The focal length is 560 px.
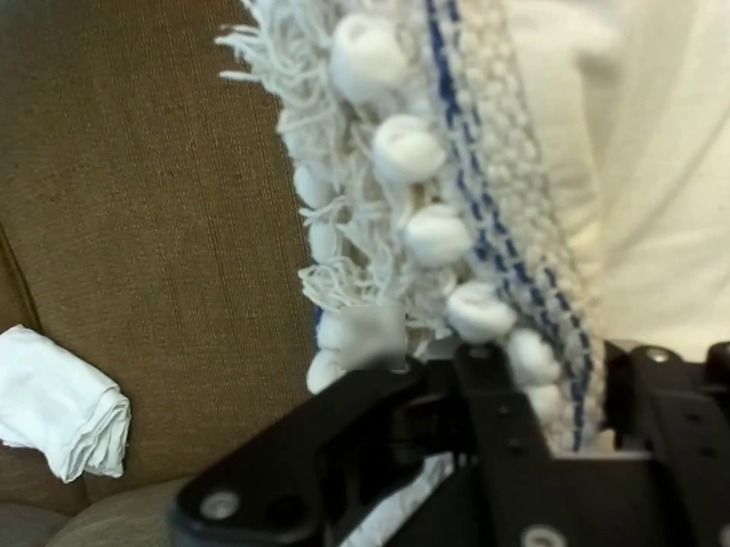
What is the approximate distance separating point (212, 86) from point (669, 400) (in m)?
0.558

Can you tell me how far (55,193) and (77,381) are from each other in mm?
223

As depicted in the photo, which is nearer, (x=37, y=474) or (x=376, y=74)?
(x=376, y=74)

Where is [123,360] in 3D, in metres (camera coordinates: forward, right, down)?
(0.683, -0.286, 0.104)

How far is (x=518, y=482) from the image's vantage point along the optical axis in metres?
0.079

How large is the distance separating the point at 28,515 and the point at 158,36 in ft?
2.072

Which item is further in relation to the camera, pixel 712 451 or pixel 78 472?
pixel 78 472

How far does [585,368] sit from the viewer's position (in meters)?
0.121

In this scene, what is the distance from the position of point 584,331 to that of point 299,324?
49.7cm

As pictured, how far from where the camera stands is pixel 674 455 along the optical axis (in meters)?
0.084

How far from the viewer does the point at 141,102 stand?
60.1cm

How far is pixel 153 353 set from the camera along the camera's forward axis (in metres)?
0.666

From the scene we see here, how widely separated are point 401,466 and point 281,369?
20.19 inches

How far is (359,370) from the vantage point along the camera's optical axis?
120 mm

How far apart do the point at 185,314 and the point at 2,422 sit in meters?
0.297

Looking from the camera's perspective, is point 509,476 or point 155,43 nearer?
point 509,476

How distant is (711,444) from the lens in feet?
0.279

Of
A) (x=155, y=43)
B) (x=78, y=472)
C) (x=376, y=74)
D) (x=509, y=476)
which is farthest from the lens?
(x=78, y=472)

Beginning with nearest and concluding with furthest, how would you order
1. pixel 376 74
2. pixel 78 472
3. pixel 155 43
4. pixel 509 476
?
pixel 509 476 → pixel 376 74 → pixel 155 43 → pixel 78 472

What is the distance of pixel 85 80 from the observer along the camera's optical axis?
0.619 meters

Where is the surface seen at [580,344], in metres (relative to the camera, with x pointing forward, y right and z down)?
(0.122, 0.048, 0.016)

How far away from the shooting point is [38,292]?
0.713m

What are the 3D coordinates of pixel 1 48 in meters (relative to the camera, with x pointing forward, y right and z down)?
(0.654, -0.405, -0.253)
